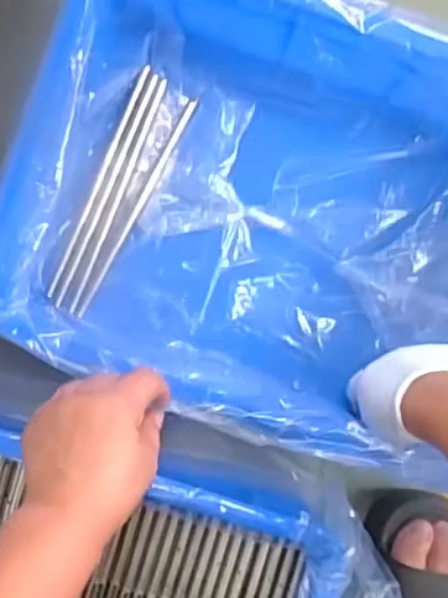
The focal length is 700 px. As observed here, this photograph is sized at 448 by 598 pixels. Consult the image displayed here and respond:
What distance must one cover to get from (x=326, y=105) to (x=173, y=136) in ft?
0.425

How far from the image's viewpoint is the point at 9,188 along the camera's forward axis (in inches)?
19.85

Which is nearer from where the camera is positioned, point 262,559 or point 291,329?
point 262,559

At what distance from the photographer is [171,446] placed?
598 millimetres

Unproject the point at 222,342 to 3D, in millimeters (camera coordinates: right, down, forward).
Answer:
(-2, 37, 577)

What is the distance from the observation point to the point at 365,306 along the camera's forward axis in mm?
607

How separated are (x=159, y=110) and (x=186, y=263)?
0.440 ft

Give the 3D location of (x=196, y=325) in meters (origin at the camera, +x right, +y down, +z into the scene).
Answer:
(-0.024, 0.023, 0.580)

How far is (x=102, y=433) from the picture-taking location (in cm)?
41.4

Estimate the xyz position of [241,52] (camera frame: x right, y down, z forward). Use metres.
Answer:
(0.013, -0.203, 0.599)

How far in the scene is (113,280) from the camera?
594mm

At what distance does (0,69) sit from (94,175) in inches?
5.00

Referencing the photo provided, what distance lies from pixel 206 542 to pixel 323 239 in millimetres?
264

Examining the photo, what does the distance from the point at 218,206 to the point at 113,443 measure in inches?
10.19

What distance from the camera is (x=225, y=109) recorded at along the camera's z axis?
1.989 ft

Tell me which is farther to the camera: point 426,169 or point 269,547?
point 426,169

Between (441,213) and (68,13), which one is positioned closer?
(68,13)

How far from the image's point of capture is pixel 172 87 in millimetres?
611

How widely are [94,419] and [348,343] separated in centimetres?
26.3

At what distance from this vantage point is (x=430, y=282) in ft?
2.043

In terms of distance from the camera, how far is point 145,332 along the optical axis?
58.3 cm
